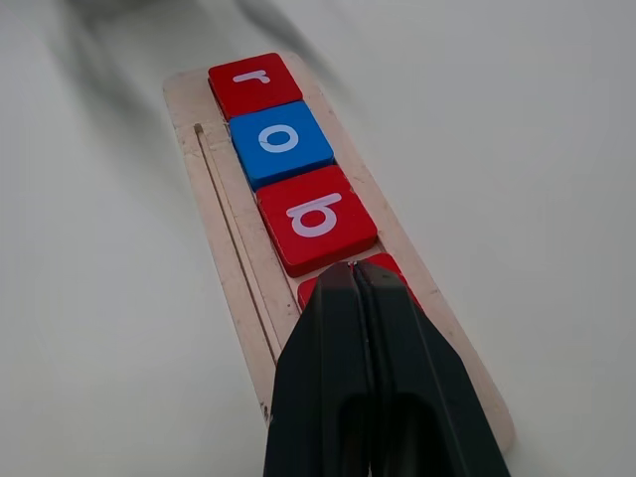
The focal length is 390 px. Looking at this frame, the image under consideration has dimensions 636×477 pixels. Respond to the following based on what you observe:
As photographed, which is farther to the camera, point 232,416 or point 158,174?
point 158,174

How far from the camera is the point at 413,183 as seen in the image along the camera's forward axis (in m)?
0.150

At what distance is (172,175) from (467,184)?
11.4 centimetres

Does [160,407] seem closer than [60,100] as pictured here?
Yes

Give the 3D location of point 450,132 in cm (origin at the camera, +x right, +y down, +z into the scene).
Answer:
(5.8, -4.4, 16.3)

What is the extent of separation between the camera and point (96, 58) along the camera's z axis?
0.181 metres

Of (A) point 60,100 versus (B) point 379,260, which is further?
(A) point 60,100

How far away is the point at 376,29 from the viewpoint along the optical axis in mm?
197

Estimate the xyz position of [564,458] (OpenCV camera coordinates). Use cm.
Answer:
(6.8, 5.9, 10.3)

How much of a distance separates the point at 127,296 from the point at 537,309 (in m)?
0.132

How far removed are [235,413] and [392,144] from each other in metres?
0.114

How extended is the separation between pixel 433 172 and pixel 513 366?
7.5cm

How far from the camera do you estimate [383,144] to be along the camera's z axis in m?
0.159

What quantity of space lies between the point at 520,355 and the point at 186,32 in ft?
0.657

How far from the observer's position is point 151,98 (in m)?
0.171

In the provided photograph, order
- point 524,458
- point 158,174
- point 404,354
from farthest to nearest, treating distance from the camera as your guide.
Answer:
1. point 158,174
2. point 524,458
3. point 404,354

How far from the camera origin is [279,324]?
0.106 meters

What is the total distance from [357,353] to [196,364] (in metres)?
0.069

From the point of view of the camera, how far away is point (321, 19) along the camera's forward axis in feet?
0.655

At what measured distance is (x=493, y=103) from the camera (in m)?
0.174

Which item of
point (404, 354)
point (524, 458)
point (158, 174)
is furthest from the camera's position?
point (158, 174)

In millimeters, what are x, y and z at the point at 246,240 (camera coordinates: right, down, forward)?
(-20, 1, 120)

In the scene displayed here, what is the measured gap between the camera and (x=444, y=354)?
68mm
